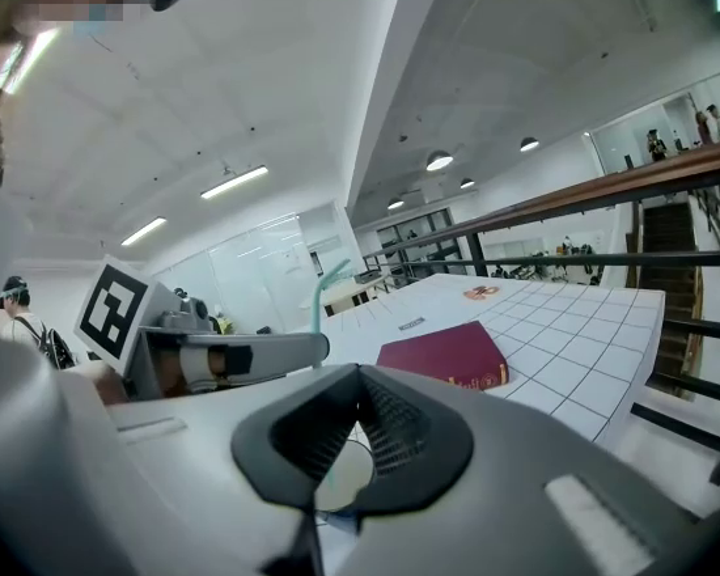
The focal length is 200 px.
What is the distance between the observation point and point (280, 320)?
4087 millimetres

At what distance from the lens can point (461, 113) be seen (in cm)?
291.9

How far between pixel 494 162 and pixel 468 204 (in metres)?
1.719

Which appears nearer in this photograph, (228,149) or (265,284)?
(228,149)

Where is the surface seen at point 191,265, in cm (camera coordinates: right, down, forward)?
(-376.5, -43.6, 360.9)

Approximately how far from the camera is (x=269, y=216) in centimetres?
369.3

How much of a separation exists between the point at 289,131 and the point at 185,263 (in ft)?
11.899

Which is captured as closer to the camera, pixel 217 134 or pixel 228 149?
pixel 217 134

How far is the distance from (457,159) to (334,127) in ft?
14.895

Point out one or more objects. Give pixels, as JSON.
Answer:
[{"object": "cup", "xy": [338, 478]}]

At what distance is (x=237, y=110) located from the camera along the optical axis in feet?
6.357

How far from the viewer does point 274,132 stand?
270.3 centimetres

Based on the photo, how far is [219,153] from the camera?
8.548ft

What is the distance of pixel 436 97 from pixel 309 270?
162.41 inches

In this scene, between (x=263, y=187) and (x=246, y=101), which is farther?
(x=263, y=187)

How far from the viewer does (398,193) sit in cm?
546.4

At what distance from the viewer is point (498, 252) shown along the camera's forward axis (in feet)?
19.976

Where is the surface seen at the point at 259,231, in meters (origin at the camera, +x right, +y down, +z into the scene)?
(-2.100, -1.162, 3.746)
